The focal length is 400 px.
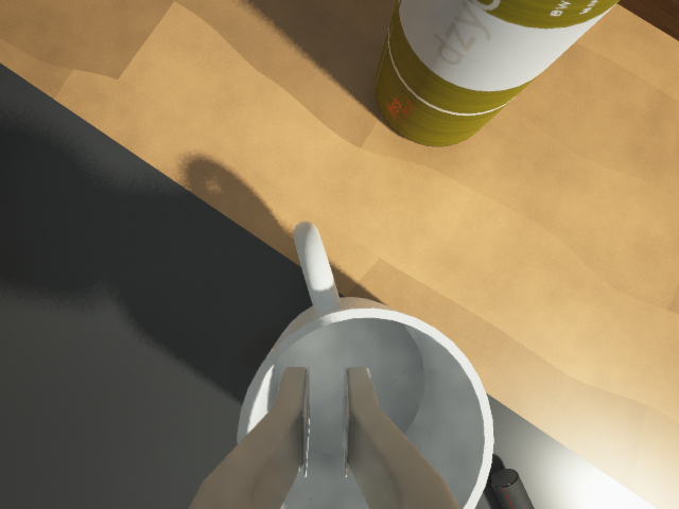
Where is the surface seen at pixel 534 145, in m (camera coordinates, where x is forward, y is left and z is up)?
(0.219, -0.107, 0.060)

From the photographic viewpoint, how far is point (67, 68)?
8.18 inches

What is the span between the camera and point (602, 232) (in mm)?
218

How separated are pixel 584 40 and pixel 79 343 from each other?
317mm

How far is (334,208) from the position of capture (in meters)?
0.211

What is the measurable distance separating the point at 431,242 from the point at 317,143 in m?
0.081

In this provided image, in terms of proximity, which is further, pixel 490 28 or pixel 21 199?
pixel 21 199

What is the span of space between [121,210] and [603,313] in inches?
10.30

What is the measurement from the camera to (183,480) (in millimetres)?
198

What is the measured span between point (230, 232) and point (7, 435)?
147 mm

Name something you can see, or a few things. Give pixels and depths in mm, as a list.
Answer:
- can (470, 59): 131 mm
- mug (401, 379): 203 mm

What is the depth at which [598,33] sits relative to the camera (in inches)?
8.83

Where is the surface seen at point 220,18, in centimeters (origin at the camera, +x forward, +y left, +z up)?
(21.4, 6.4, 12.7)

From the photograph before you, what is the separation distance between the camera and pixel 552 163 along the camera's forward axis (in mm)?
218

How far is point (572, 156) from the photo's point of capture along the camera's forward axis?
219mm

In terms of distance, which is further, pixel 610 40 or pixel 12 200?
pixel 610 40

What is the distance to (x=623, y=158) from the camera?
0.724ft

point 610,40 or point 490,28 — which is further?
point 610,40
